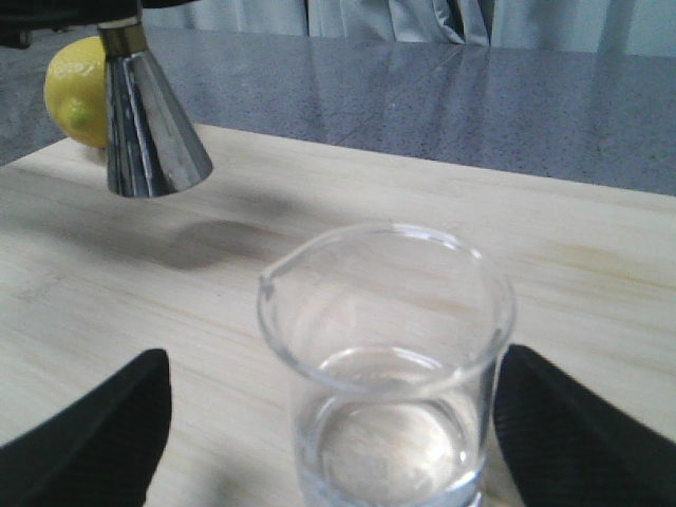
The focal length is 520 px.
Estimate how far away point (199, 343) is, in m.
0.18
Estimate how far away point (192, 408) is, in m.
0.16
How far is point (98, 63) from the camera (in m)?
0.28
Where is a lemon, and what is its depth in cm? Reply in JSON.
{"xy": [76, 71], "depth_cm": 28.2}
